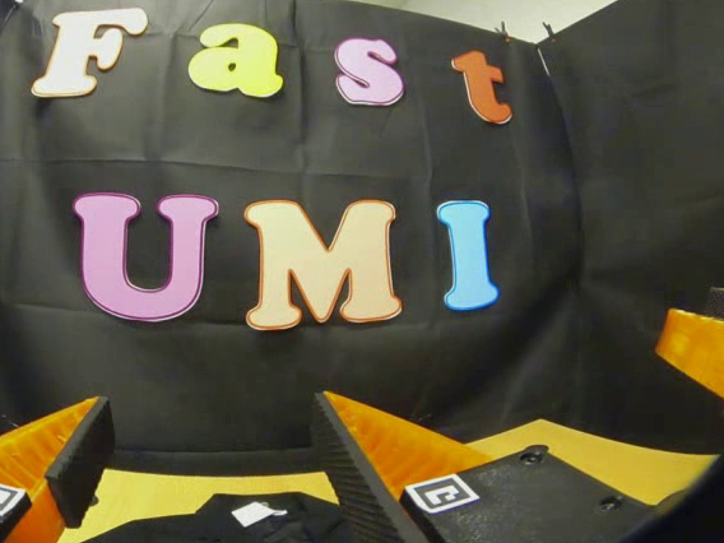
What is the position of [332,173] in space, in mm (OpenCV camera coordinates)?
(-59, -233, 836)

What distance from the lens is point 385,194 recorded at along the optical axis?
87.1 cm

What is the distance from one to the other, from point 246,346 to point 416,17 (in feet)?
3.589

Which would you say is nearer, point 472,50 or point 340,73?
point 340,73

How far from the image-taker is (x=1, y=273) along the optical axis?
59.4 centimetres

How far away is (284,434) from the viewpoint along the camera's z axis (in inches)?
31.58

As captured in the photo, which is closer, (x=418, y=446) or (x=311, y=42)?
(x=418, y=446)

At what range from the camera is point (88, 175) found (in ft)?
2.186

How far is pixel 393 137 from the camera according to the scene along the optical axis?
0.889 meters

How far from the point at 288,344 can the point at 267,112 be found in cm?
56.4

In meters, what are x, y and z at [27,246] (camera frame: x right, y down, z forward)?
(-0.671, -0.032, 0.616)

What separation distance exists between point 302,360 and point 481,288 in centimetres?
44.4

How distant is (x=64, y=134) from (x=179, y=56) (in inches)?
13.89

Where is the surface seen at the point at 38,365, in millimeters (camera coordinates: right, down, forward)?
(-623, 258, 615)

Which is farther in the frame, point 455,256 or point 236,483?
point 455,256

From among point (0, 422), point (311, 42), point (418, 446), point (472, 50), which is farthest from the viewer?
point (472, 50)

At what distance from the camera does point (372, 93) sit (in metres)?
0.883

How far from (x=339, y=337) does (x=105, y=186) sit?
60.3cm

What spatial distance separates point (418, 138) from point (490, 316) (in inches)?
19.80

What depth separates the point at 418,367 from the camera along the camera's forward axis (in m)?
0.894

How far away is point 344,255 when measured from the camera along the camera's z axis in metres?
0.839

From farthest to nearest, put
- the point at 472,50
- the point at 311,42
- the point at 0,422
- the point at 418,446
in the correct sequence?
the point at 472,50, the point at 311,42, the point at 0,422, the point at 418,446

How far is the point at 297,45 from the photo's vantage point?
0.845 metres
